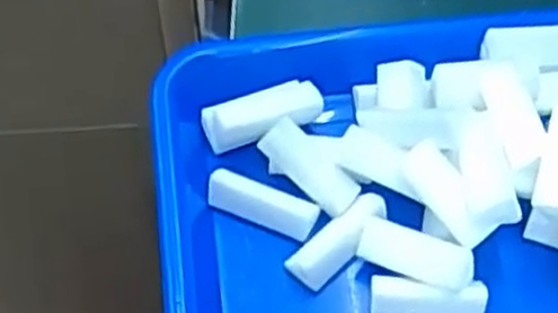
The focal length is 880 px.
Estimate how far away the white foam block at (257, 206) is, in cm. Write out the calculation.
Edges: (208, 181), (315, 224)
Physical size ≈ 4.8 cm
Apparent size = sqrt((315 - 208)^2 + (224 - 181)^2) = 115 px
Depth = focal length * physical size / apparent size = 880 * 4.8 / 115 = 36.7 cm
